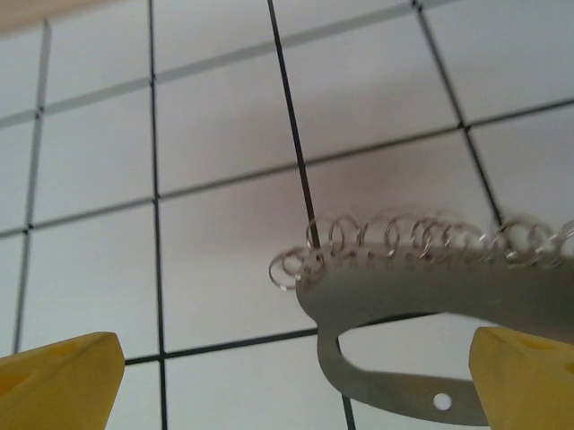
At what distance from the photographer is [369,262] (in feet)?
0.645

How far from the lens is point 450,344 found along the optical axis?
177mm

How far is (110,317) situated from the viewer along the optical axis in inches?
8.54

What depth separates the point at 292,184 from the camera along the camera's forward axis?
0.724 feet

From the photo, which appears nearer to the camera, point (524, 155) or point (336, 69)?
point (524, 155)

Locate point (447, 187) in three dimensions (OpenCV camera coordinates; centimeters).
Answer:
(9.2, -1.8, 20.1)

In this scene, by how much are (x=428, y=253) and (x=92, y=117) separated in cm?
25.8

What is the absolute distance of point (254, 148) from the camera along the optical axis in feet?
0.768

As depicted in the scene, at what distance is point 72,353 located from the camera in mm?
78

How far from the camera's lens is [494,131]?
20.6 cm

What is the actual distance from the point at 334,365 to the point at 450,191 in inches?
4.56

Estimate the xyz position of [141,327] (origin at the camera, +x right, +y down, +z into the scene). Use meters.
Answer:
(-0.087, 0.065, 0.211)

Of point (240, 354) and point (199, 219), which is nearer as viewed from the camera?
point (240, 354)

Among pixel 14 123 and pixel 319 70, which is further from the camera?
pixel 14 123

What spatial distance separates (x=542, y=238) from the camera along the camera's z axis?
184 mm

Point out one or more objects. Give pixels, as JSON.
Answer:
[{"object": "keyring", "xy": [421, 287]}]

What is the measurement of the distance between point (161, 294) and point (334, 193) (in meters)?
0.121

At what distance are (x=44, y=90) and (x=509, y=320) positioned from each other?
36.8 centimetres
